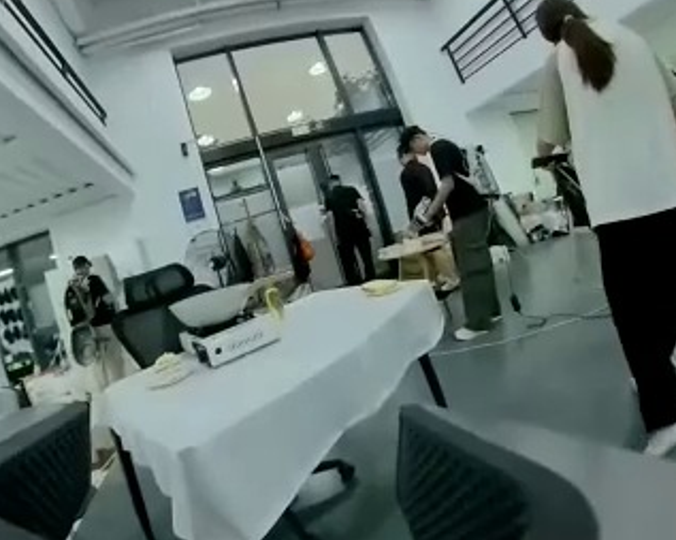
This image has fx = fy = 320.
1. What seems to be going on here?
People seem to be setting up or working at tables in a large room, perhaps for a cooking demonstration.
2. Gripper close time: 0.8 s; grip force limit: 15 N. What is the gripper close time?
The gripper close time is 0.8 s.
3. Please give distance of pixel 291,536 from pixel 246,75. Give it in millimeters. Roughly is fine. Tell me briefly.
Straight-line distance, pixel 291,536 to pixel 246,75: 5664 mm.
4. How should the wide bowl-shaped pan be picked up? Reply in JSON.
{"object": "wide bowl-shaped pan", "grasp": "handle if reachable, otherwise the rim", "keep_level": true, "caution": "it may be hot"}
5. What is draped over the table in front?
A white cloth is draped over the table.
